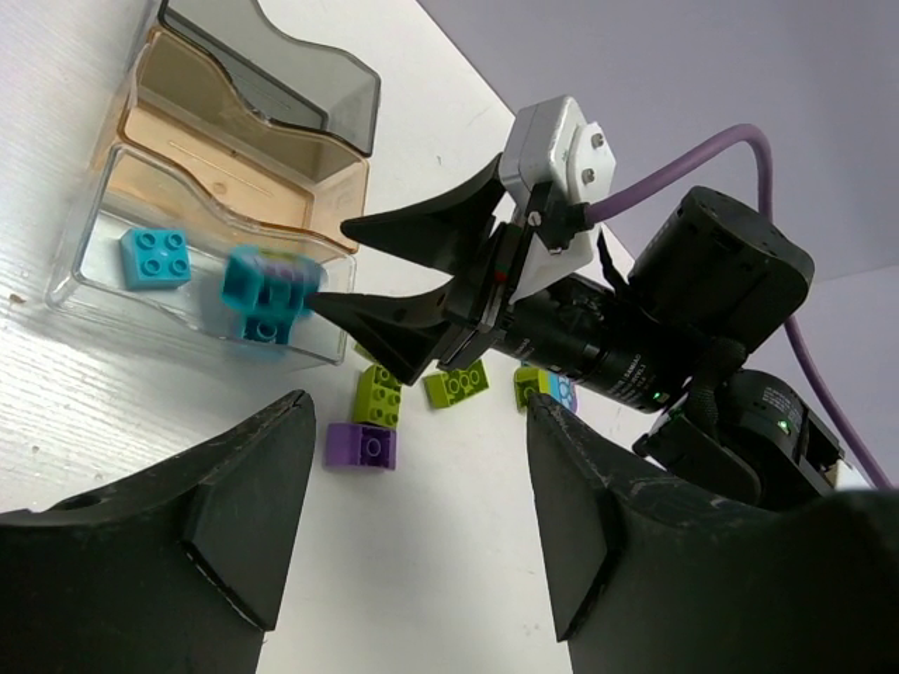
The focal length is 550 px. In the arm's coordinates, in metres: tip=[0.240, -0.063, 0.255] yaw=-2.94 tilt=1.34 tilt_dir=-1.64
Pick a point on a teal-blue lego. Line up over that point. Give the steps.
Teal-blue lego: pixel (155, 253)
Spot straight below the gripper: (97, 466)
Gap right in the picture ≈ 0.000 m
Gap up in the picture ≈ 0.124 m
Picture right, in the arm's axes = (cos(yaw), sin(yaw)) = (cos(-2.94), sin(-2.94)) = (-0.980, -0.200)
Picture up, in the arm's axes = (-sin(yaw), cos(yaw)) = (0.200, -0.980)
Move = gap right × picture right + gap up × picture up = 0.000 × (-0.980, -0.200) + 0.124 × (0.200, -0.980) = (0.025, -0.122) m
Target = tip + move = (0.240, -0.063) + (0.025, -0.122) = (0.265, -0.185) m
Distance to move = √(0.025² + (-0.122)²) = 0.125 m
Lined up already (within 0.02 m)? 0.125 ≥ 0.02, so no
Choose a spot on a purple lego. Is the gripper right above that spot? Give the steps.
Purple lego: pixel (357, 445)
Spot straight below the gripper: (97, 466)
Gap right in the picture ≈ 0.163 m
Gap up in the picture ≈ 0.028 m
Picture right, in the arm's axes = (cos(yaw), sin(yaw)) = (cos(-2.94), sin(-2.94)) = (-0.980, -0.200)
Picture up, in the arm's axes = (-sin(yaw), cos(yaw)) = (0.200, -0.980)
Move = gap right × picture right + gap up × picture up = 0.163 × (-0.980, -0.200) + 0.028 × (0.200, -0.980) = (-0.154, -0.060) m
Target = tip + move = (0.240, -0.063) + (-0.154, -0.060) = (0.086, -0.123) m
Distance to move = √((-0.154)² + (-0.060)²) = 0.165 m
Lined up (within 0.02 m)? 0.165 ≥ 0.02, so no
